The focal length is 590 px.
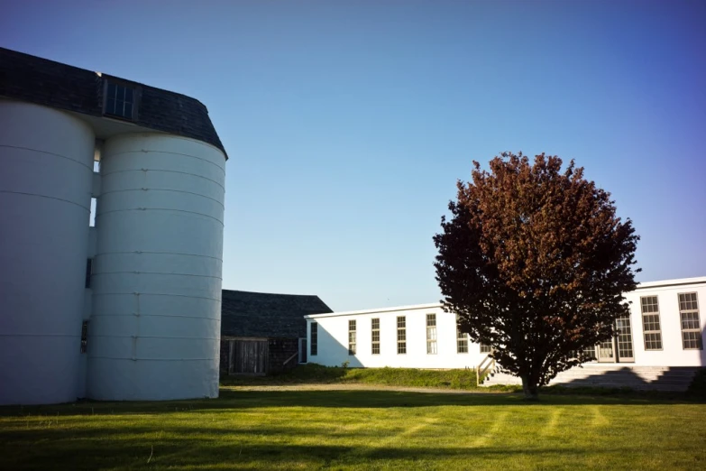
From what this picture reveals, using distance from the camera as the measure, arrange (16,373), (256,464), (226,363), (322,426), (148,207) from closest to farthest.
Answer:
1. (256,464)
2. (322,426)
3. (16,373)
4. (148,207)
5. (226,363)

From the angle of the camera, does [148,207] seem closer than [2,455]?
No

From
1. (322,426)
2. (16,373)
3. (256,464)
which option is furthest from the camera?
(16,373)

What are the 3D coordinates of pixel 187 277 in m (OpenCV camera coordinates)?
(-5.88, 1.49, 21.08)

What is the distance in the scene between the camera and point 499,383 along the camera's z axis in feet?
94.3

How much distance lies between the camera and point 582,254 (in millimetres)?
17859

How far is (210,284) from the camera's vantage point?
71.9 feet

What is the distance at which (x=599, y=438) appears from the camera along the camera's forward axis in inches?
434

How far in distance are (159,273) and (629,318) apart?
63.3 ft

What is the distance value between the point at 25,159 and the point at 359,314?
25.3m

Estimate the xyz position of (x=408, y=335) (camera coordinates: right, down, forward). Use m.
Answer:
(3.44, 6.13, 36.56)

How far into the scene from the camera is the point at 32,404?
17.7 meters

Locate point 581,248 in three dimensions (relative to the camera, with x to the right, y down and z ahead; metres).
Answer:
(6.89, 0.39, 17.95)

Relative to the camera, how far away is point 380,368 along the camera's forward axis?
36.9 m

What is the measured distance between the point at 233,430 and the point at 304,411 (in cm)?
401

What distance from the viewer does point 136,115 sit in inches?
821

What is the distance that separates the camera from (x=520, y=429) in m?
12.3

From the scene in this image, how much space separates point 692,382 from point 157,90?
2248 cm

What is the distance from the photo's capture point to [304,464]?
8.66 m

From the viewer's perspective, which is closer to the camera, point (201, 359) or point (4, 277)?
point (4, 277)

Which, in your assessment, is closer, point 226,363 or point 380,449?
point 380,449

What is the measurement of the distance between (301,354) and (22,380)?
27556mm

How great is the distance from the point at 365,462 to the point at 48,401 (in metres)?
13.5
